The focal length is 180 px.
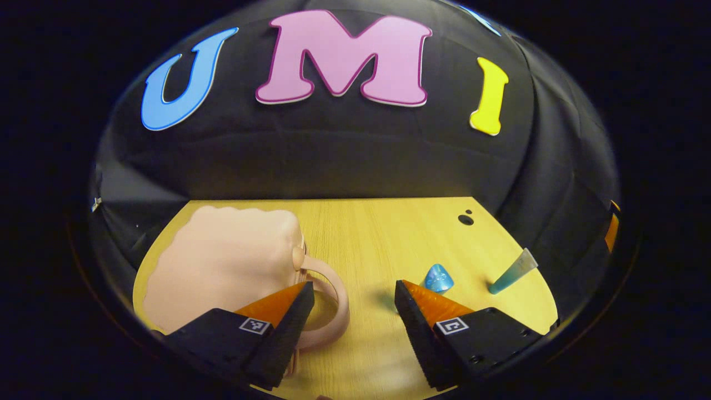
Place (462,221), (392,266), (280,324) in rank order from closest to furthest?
(280,324)
(392,266)
(462,221)

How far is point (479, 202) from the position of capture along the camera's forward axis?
24.58 inches

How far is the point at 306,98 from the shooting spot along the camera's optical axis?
30.1 cm

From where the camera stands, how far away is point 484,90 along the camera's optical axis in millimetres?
305

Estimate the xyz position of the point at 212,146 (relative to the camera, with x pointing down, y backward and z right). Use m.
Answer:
(-0.170, -0.331, -0.388)

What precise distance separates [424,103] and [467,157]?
0.25 meters

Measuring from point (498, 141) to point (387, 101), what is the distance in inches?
16.44

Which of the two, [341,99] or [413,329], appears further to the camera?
[341,99]

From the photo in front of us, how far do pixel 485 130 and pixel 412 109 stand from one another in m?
0.27

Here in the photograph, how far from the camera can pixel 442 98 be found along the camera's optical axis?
1.081 ft

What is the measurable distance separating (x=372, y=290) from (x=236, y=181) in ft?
1.57

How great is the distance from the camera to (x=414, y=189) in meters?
0.54

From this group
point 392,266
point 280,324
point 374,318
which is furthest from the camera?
point 392,266

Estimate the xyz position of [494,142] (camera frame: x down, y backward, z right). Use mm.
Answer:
(-229, -432, 446)

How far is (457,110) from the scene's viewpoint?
1.165 feet

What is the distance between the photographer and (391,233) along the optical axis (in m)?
0.44

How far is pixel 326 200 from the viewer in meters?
0.54

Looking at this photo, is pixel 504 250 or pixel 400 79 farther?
pixel 504 250

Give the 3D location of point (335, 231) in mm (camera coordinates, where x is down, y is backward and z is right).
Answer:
(77, -437, -59)

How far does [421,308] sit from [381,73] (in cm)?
42.7

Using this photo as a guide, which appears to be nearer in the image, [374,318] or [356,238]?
[374,318]

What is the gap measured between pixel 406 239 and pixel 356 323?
258mm

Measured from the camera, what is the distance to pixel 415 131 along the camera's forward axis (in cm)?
39.2
